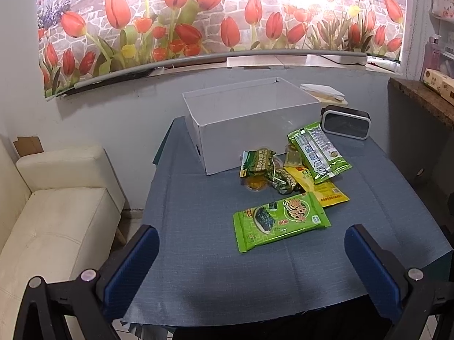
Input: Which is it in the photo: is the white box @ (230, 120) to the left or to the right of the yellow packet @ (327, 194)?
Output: Left
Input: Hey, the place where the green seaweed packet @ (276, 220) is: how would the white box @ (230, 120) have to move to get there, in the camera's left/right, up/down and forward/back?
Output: Right 8.1 cm, then down 17.4 cm, then back 6.4 cm
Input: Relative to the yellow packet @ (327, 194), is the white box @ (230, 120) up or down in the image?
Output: Up
